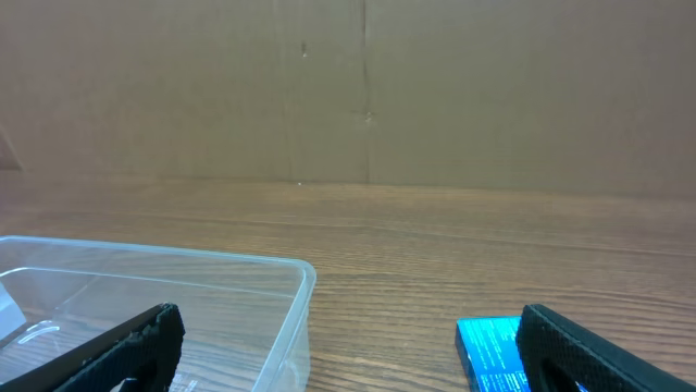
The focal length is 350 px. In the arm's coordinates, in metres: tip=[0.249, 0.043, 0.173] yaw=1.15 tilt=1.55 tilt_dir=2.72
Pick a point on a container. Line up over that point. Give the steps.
Container: at (81, 284)
Going straight down, the gripper lands: below the image
Error right in the image ≈ -0.256 m
Error up in the image ≈ 0.187 m
Image right, in the arm's axes = (cos(yaw), sin(yaw)) = (cos(1.15), sin(1.15)) = (0.408, 0.913)
Image up, in the arm's axes = (-sin(yaw), cos(yaw)) = (-0.913, 0.408)
Move = error right × image right + error up × image up = -0.256 × (0.408, 0.913) + 0.187 × (-0.913, 0.408) = (-0.275, -0.157) m
Target = tip + move = (0.249, 0.043) + (-0.275, -0.157) = (-0.026, -0.114) m
Distance to move = √((-0.275)² + (-0.157)²) = 0.317 m
Lined up before the move (within 0.02 m)? 0.317 ≥ 0.02, so no
